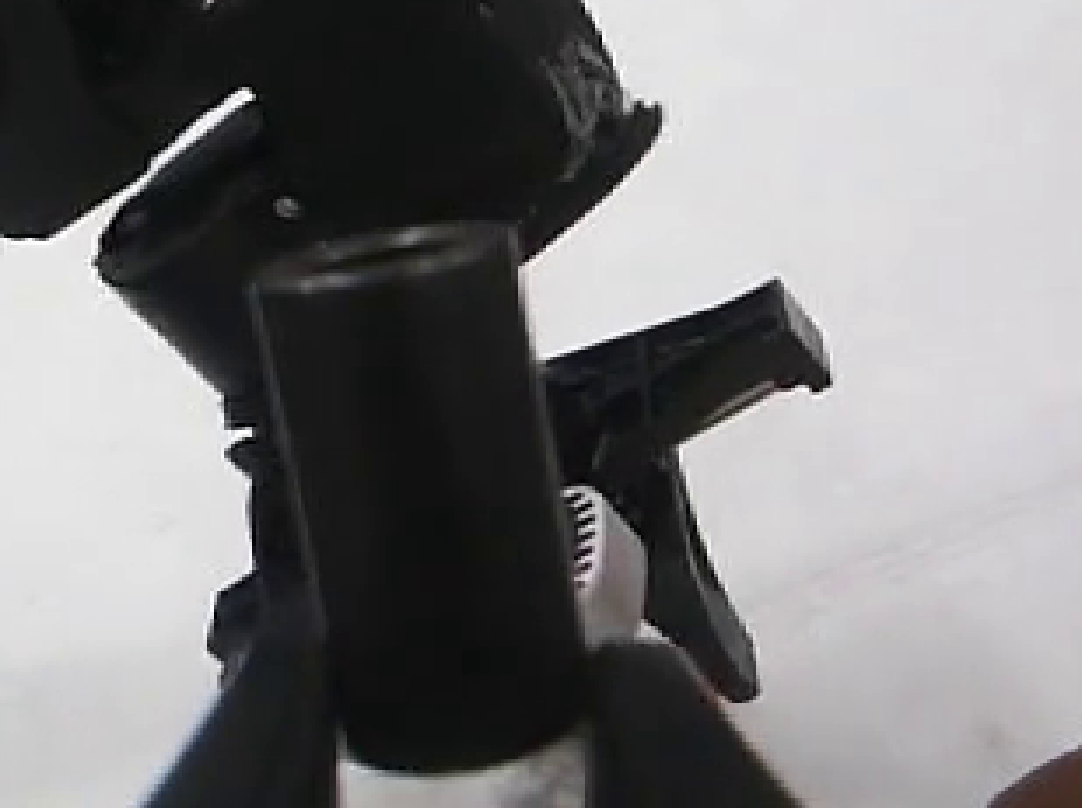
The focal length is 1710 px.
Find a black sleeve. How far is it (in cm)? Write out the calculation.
Location: (411, 452)
Edge pixels: (374, 235), (478, 767)
Apparent span = √((478 - 374)² + (767 - 235)²) = 542 px
True span ≈ 3.5 cm
Distance from the camera = focal length × true span / apparent span = 1710 × 3.5 / 542 = 11.0 cm
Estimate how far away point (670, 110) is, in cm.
66.9
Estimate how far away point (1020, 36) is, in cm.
63.4
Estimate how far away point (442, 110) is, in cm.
31.2
